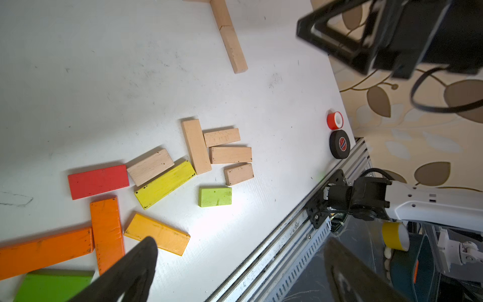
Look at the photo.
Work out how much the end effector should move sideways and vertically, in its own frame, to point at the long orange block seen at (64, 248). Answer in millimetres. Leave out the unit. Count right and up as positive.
-208, -97
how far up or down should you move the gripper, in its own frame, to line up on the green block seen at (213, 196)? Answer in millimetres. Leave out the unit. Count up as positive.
-114
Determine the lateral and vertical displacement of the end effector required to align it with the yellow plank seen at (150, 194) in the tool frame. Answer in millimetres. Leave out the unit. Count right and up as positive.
-134, -78
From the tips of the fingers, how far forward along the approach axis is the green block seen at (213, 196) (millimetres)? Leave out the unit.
169
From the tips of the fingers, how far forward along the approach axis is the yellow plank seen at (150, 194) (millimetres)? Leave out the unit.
132
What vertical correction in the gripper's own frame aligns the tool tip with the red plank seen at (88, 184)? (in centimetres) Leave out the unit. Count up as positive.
-4.4
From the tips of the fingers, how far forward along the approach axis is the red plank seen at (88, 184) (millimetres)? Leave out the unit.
110
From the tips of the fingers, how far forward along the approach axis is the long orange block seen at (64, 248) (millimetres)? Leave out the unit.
66
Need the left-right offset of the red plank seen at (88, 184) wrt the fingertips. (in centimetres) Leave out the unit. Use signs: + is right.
-19.4
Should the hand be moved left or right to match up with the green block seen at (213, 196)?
left
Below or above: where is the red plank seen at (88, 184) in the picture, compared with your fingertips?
above
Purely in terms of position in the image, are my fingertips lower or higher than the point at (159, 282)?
higher
